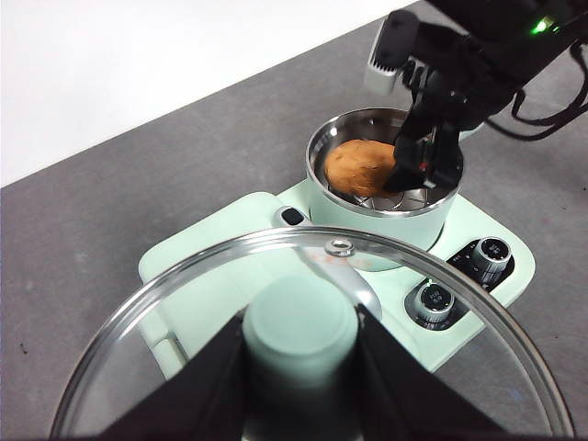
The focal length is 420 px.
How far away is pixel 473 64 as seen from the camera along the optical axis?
0.307 m

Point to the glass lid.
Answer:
[185,286]

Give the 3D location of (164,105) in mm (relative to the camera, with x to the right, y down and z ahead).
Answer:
(-230, -196, 708)

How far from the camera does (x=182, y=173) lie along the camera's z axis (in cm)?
62.0

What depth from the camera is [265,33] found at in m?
0.746

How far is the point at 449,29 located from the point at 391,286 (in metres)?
0.240

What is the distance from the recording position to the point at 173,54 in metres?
0.663

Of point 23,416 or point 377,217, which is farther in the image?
point 23,416

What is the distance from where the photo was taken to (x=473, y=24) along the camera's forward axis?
0.271m

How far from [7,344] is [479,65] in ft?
1.770

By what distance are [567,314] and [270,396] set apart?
1.538ft

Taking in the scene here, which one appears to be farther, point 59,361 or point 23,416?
point 59,361

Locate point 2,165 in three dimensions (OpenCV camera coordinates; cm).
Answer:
(-42.9, -7.9, 60.2)

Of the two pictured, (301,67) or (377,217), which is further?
(301,67)

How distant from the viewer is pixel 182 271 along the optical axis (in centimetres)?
17.4

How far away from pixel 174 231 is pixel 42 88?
0.885 ft

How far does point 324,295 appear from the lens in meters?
0.114

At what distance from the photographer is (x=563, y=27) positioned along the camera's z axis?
0.265m
